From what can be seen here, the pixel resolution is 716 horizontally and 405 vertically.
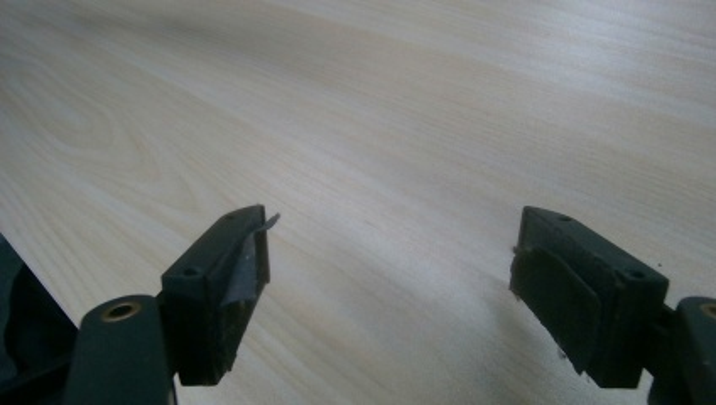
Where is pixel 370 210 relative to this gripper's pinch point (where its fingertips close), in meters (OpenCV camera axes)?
(-0.004, -0.003, 0.033)

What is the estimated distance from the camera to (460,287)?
4.90 inches

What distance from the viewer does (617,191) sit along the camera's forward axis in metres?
0.13

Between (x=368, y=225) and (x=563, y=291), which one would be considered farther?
(x=368, y=225)

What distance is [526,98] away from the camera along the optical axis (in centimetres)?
15.6

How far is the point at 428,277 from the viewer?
12.8cm

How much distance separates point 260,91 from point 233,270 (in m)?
0.14

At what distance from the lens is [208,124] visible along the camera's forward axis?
0.614 feet

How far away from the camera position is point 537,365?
0.358ft

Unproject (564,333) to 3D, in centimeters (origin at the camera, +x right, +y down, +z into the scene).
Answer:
(4.2, 2.7, 7.4)

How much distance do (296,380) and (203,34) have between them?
0.21 metres

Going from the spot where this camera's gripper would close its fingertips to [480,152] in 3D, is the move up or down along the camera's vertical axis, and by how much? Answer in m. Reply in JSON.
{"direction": "up", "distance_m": 0.027}

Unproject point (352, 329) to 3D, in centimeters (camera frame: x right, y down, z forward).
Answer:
(-0.2, 4.4, 12.5)

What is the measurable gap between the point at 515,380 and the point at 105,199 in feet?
0.62

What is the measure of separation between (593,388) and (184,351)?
109 millimetres

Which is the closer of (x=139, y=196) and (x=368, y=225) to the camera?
(x=368, y=225)

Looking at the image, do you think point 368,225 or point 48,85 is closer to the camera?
point 368,225

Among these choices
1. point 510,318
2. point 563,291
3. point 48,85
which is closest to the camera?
point 563,291

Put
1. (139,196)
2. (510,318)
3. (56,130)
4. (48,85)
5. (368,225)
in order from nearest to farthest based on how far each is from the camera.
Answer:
1. (510,318)
2. (368,225)
3. (139,196)
4. (56,130)
5. (48,85)

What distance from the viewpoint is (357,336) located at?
0.12 m

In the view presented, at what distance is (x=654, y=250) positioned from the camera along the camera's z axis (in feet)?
0.39

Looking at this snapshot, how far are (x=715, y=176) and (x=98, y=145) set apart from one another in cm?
27.1

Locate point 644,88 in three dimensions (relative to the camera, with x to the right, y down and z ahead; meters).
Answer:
(0.115, -0.046, 0.146)

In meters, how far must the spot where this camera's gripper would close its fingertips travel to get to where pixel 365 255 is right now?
0.03

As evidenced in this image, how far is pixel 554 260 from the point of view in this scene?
75mm

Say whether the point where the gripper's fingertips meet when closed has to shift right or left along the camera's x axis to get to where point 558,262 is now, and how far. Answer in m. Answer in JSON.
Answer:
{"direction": "right", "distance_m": 0.032}

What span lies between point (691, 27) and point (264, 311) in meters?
0.21
